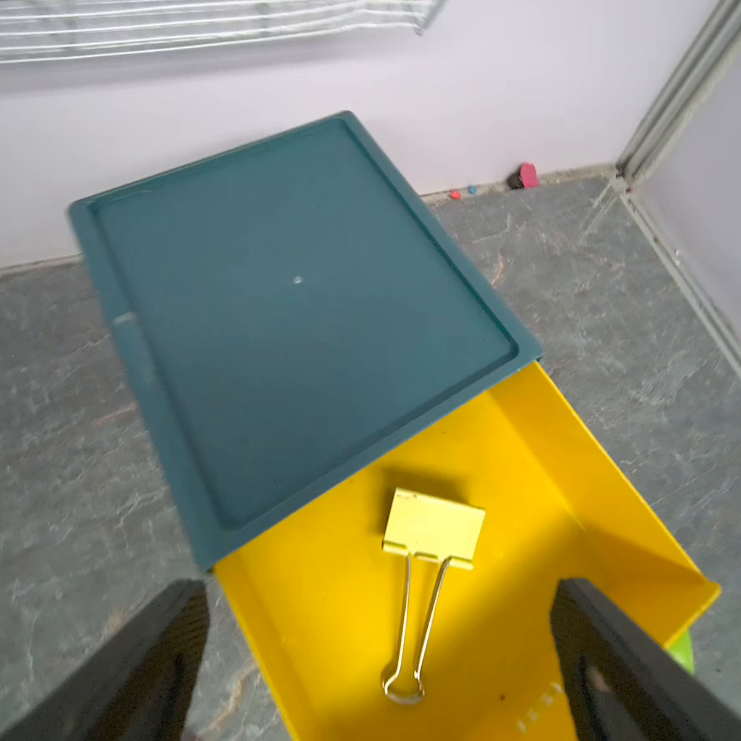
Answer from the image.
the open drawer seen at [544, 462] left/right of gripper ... right
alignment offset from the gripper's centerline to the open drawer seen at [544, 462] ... right 0.109 m and down 0.080 m
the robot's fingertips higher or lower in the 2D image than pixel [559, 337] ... lower
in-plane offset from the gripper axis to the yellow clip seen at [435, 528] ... right 0.036 m and down 0.093 m
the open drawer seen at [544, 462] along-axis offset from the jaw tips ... 0.145 m
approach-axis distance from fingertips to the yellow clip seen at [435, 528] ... 0.107 m
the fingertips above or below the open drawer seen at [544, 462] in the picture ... below
